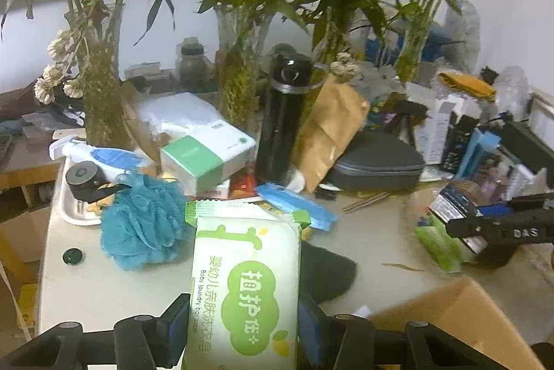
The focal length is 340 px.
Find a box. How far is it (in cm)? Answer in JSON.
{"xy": [208, 155], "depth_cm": 50.7}
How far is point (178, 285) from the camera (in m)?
0.43
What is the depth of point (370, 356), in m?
0.08
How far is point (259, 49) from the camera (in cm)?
54.9
